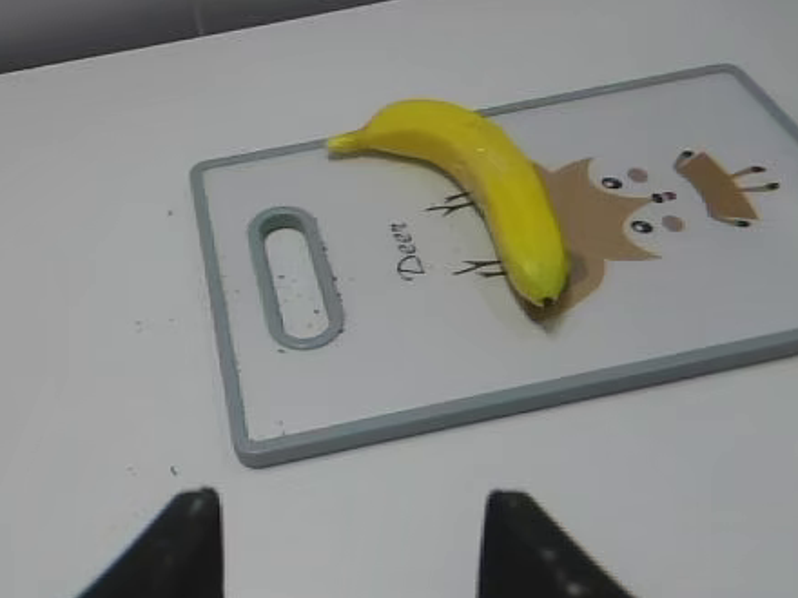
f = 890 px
how far forward must the claw go to be level with the banana
I need it in centimetres. Roughly is fine. Leave out the unit.
40
How far do the fingertips need to slide left or right to match up with the banana in centimetres? Roughly is fine.
7 to the right
